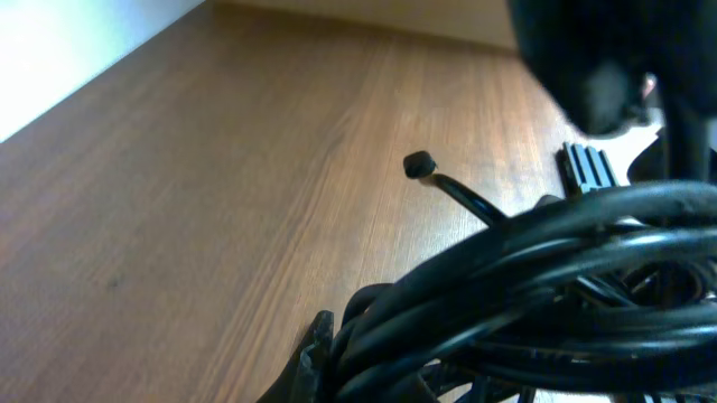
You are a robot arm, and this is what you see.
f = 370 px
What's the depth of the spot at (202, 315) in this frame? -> ~13.2 inches.
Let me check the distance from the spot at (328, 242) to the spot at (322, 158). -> ~5.5 inches.
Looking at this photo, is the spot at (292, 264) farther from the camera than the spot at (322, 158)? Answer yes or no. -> No.
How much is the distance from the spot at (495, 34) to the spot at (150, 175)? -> ~28.6 inches.
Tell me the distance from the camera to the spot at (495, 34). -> ~30.8 inches.
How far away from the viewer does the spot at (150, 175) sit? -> ~17.7 inches.
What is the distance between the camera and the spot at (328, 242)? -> ~15.9 inches.
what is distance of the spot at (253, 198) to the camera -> ~17.2 inches.
